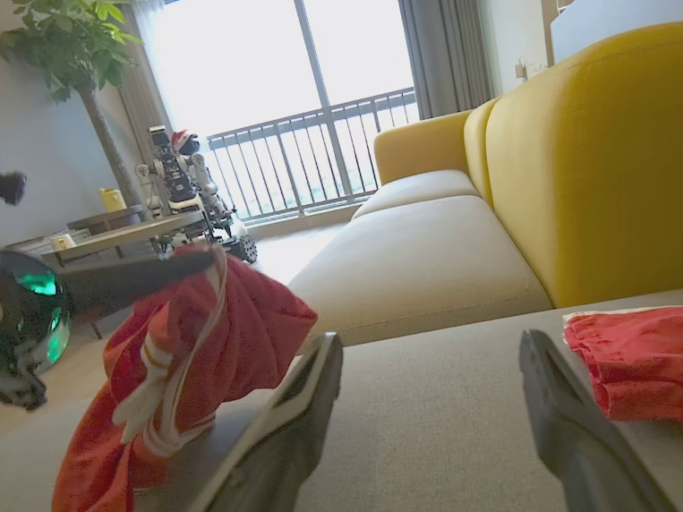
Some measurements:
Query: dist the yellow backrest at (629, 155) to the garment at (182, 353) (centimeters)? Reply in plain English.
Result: A straight line from the yellow backrest at (629, 155) to the garment at (182, 353) would be 57.3 cm long.
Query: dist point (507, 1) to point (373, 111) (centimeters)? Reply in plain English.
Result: A straight line from point (507, 1) to point (373, 111) would be 178.5 cm long.
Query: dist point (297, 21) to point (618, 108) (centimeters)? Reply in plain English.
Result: A straight line from point (297, 21) to point (618, 108) would be 389.2 cm long.
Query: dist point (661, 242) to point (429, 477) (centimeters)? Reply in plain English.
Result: A straight line from point (661, 242) to point (429, 477) would be 50.3 cm long.
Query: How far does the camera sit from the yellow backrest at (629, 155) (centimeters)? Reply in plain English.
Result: The yellow backrest at (629, 155) has a depth from the camera of 54.3 cm.
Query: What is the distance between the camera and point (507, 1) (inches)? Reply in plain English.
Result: From where the picture was taken, point (507, 1) is about 90.1 in away.
